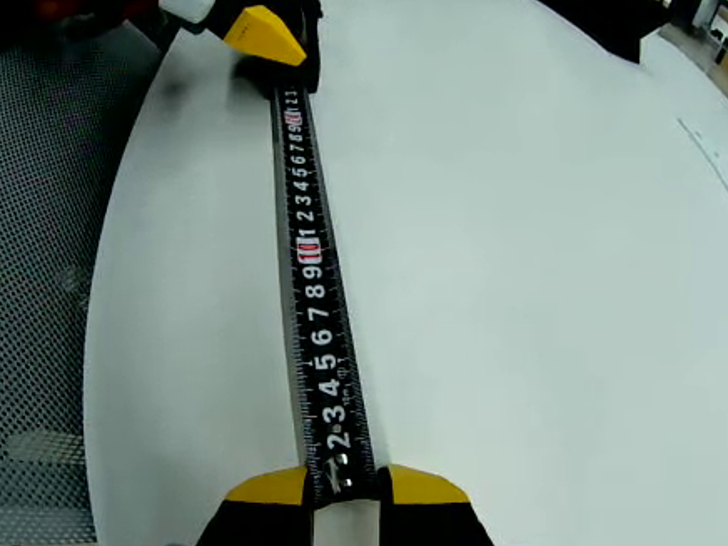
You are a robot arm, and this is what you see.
Along the camera's viewing axis, the point at (596,386) is 13.5 centimeters out.
Measured from the camera, the point at (294,252) is 14.9 centimeters away.
In this photo, of the point at (239,404) and the point at (136,274), the more distant one is the point at (136,274).
The point at (449,449) is at a depth of 12.5 centimeters.
Of the point at (129,146) and the point at (548,421), the shallower in depth is the point at (548,421).
The real-world distance between the point at (294,252) and the point at (596,386) is approximately 15.4 centimeters.
